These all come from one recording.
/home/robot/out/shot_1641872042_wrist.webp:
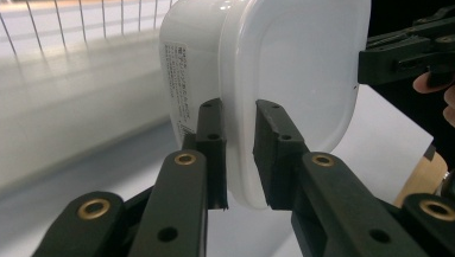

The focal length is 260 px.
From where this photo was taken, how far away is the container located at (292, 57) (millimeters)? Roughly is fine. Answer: About 153 mm from the camera.
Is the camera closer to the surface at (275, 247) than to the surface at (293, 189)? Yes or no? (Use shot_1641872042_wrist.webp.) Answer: no
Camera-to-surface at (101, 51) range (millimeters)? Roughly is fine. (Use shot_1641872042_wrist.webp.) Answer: Roughly 319 mm.
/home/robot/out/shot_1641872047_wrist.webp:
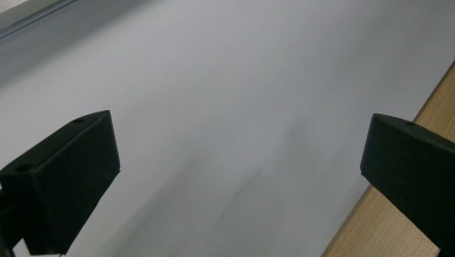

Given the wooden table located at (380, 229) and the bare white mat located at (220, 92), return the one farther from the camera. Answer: The bare white mat lies farther out.
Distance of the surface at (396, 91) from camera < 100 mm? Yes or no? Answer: no
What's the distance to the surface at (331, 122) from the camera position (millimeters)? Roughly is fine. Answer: 151 mm or so.
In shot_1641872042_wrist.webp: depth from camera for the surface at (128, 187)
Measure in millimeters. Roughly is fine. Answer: I'd say 241 mm.
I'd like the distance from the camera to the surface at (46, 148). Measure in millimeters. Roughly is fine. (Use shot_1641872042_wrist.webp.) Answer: The depth is 225 mm.
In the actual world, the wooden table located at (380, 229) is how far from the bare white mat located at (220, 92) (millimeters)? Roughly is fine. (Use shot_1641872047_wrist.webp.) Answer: Around 110 mm.
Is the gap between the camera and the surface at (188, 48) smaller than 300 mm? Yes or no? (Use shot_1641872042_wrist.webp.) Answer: yes
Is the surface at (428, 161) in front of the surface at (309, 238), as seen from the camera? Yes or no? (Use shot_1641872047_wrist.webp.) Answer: yes
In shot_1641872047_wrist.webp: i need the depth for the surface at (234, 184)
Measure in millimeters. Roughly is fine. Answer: About 130 mm from the camera.
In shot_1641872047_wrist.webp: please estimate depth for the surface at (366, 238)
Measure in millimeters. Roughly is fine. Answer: It's roughly 121 mm from the lens.
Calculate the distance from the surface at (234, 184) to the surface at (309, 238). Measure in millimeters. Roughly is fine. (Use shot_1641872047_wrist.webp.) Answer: My estimate is 42 mm.
